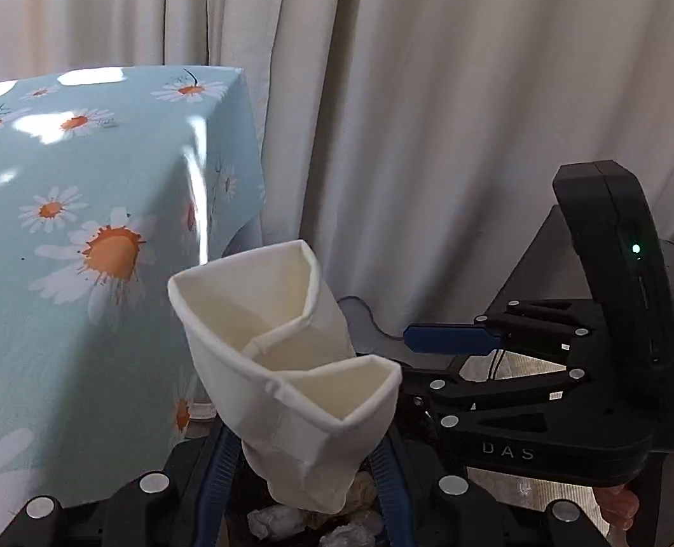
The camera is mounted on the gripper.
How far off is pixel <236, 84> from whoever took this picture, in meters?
roughly 0.314 meters
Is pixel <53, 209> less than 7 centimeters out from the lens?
no
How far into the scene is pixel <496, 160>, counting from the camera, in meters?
roughly 0.754 meters
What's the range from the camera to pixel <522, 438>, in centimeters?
roughly 11.4 centimeters
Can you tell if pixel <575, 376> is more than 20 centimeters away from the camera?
no
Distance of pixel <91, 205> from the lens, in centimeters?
roughly 14.9 centimeters
